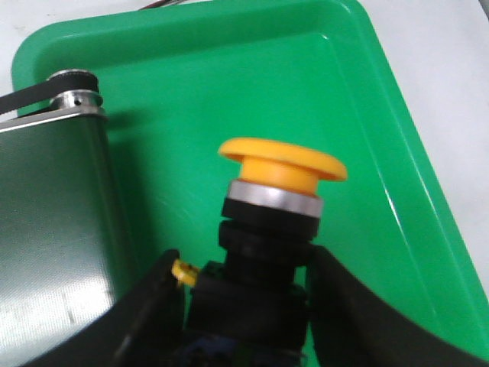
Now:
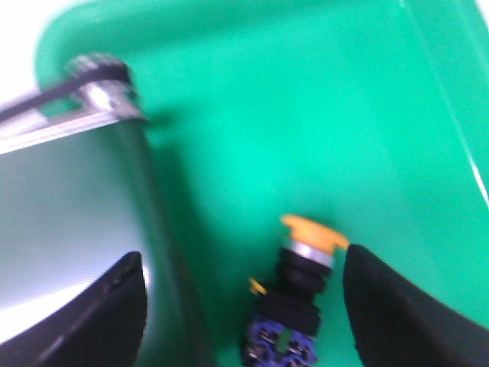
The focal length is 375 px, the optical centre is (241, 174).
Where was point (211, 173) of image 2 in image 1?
[161, 169]
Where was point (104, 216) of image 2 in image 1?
[65, 193]
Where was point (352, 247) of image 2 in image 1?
on the gripper
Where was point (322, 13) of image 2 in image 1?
[261, 42]
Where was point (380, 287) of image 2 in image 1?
on the gripper
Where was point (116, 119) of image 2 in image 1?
[79, 117]
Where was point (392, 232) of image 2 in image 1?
hidden
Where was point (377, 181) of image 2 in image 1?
hidden
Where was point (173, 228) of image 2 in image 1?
[122, 205]
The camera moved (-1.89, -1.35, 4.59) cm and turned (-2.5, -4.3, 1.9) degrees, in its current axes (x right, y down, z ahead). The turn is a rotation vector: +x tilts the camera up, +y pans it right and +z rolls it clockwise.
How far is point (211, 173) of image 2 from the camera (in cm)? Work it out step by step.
Match in image 1: (161, 169)
Lens distortion: small
Without the rotation = (161, 169) rotated by (2.5, 4.3, -1.9) degrees = (190, 155)
Parallax in x = 190 - 211 = -21 px
Pixels from centre = 190 - 241 = -51 px
Depth = (focal length * move right - pixels from centre * move ahead) / parallax = (375 * (-1.89) - (-51) * 4.59) / (-21) = (-708.75 - (-234.09)) / (-21) = -474.66 / (-21) = 22.6 cm
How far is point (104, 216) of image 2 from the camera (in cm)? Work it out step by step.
Match in image 1: (65, 193)
Lens distortion: small
Without the rotation = (65, 193) rotated by (2.5, 4.3, -1.9) degrees = (99, 181)
Parallax in y = 181 - 216 = -35 px
Pixels from centre = 181 - 174 = 7 px
Depth = (focal length * move down - pixels from centre * move ahead) / parallax = (375 * (-1.35) - 7 * 4.59) / (-35) = (-506.25 - 32.13) / (-35) = -538.38 / (-35) = 15.4 cm
